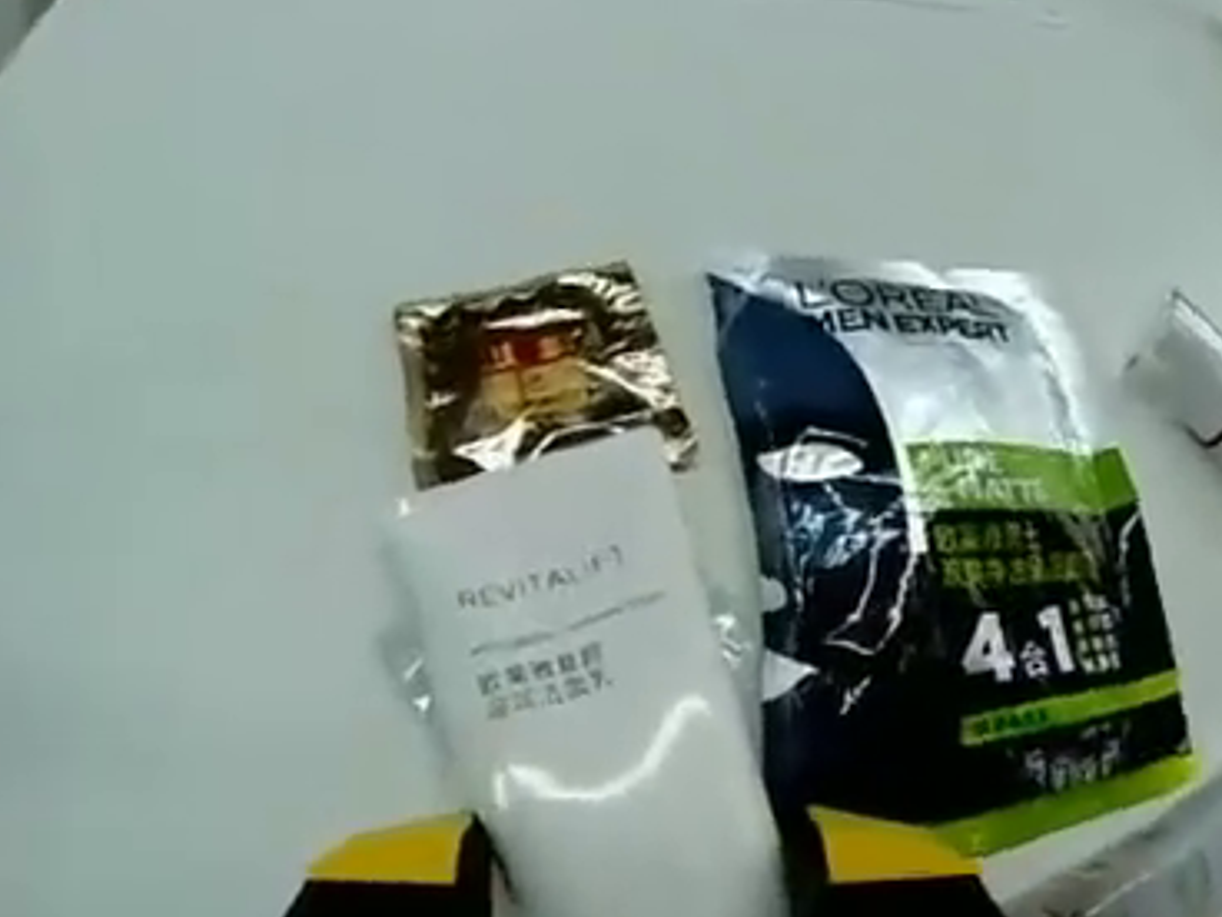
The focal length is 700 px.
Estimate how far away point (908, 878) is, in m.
0.078
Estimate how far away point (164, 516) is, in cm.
14.8
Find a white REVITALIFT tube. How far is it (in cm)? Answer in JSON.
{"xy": [586, 702], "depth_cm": 12.4}
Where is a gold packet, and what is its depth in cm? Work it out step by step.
Pixel: (519, 370)
Opposite edges: (409, 397), (665, 362)
Apparent size = sqrt((665 - 409)^2 + (397 - 362)^2) = 258 px
Real size ≈ 6.3 cm
Distance from the camera = focal length * real size / apparent size = 700 * 6.3 / 258 = 17.1 cm
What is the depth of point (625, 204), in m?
0.198
